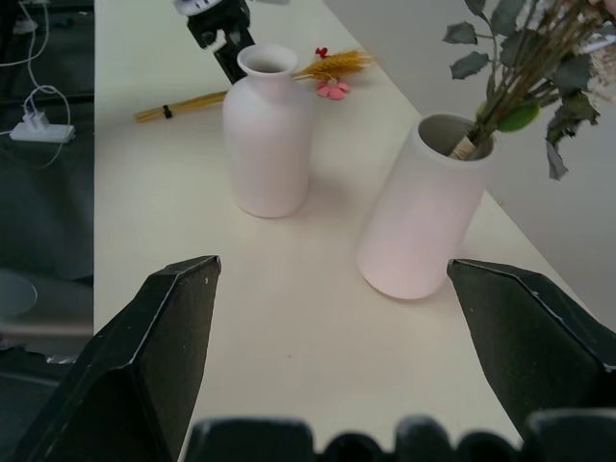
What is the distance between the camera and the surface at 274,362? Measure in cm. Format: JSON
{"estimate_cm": 27.5}
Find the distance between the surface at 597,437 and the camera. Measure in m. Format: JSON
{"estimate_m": 0.047}
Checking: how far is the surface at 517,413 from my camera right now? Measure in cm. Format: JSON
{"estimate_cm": 7.5}
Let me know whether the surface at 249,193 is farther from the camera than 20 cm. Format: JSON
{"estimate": true}
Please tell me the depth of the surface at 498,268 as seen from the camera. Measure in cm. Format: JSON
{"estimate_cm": 8.3}
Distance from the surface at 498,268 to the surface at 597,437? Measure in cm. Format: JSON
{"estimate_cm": 4.1}
